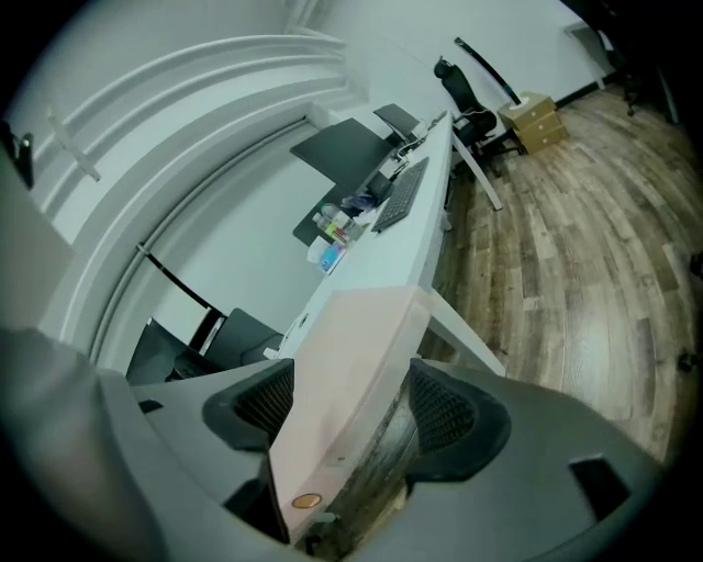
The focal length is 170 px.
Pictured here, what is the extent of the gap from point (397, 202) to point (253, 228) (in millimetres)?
868

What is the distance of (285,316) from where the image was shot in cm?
90.8

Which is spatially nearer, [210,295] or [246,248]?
[210,295]

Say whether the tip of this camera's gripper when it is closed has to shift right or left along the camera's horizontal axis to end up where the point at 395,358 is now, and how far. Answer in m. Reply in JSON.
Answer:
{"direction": "right", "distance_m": 0.047}

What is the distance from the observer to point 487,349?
0.386 meters

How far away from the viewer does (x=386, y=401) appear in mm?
124

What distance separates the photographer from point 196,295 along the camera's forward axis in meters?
0.714

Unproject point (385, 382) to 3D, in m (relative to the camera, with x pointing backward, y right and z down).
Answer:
(-0.125, 0.030, 0.090)

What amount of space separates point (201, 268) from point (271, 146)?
1.083 meters

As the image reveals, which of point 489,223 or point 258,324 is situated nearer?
point 258,324

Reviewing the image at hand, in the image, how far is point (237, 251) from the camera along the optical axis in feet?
2.805

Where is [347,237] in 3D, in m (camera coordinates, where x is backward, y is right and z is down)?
(-0.734, -0.008, -0.178)

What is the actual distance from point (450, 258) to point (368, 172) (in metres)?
0.943

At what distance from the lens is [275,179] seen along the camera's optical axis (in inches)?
40.73

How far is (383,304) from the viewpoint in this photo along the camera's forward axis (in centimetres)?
17.6

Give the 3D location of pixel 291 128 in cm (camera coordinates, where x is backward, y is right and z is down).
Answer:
(-117.3, -52.9, -136.1)

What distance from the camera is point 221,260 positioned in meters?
0.806

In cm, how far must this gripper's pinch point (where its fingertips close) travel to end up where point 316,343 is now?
16.5

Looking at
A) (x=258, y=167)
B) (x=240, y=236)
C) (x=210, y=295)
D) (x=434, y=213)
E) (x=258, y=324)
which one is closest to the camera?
(x=434, y=213)

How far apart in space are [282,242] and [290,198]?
34.4 cm

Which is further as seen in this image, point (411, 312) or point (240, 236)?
point (240, 236)

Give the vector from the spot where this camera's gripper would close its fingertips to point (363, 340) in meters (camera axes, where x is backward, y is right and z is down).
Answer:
(-0.058, 0.021, 0.013)

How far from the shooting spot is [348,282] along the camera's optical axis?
440mm

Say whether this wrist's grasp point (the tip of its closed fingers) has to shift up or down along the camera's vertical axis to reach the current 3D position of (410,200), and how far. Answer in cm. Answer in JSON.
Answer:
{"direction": "up", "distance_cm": 25.4}

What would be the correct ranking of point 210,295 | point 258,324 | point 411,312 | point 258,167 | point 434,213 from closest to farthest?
point 411,312, point 434,213, point 258,324, point 210,295, point 258,167

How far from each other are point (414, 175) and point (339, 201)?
475 millimetres

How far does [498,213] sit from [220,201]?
196.3 cm
